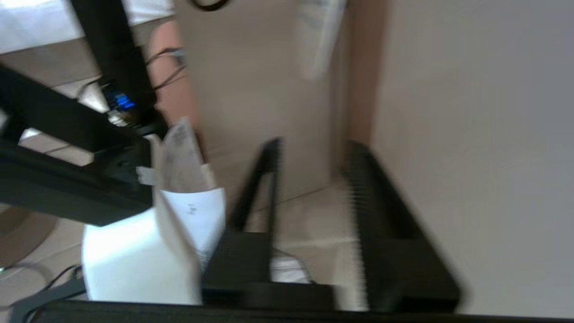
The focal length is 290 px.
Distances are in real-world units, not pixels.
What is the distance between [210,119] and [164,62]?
1.498 feet

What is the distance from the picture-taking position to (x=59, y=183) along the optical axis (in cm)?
20.3

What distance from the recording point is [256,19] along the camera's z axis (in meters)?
0.587

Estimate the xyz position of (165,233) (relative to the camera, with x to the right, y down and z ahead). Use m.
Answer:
(-0.101, 0.061, 0.251)

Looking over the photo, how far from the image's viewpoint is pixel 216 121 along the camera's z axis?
751mm

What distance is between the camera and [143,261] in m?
0.246

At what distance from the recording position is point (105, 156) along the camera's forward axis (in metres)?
0.277

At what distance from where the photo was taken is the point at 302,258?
96.2 centimetres

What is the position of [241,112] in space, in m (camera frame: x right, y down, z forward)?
(-0.105, -0.130, 0.746)

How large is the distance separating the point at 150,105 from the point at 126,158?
0.963 ft

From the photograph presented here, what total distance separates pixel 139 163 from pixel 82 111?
0.067 meters

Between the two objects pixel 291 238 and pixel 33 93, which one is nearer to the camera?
pixel 33 93

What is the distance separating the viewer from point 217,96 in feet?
2.295

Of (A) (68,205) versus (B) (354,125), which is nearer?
(A) (68,205)

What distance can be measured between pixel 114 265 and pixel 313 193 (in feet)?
2.913

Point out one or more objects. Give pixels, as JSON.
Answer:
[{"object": "plain light wall", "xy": [484, 134]}]

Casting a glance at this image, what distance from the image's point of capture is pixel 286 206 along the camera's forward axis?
107.9cm

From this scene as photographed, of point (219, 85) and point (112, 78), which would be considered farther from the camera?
point (219, 85)
